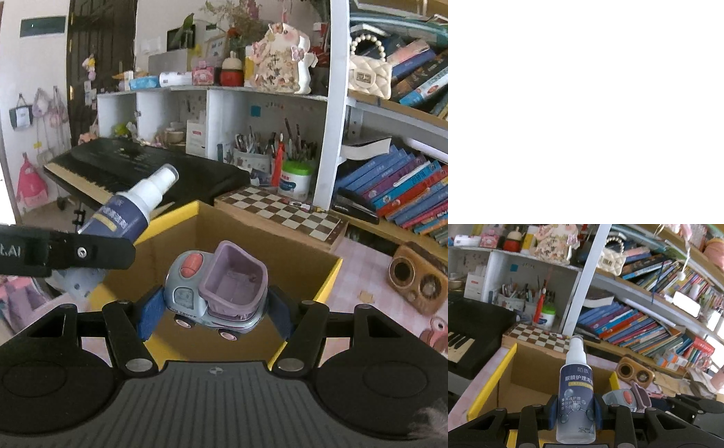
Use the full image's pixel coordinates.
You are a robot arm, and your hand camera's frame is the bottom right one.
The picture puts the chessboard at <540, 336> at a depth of 56.5 cm.
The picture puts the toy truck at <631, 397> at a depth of 16.9 cm.
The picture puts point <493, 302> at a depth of 71.3 cm.
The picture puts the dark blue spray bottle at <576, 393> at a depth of 12.7 cm.
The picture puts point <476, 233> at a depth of 65.0 cm.
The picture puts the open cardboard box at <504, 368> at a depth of 28.0 cm.
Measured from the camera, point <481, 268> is 65.3 cm away.
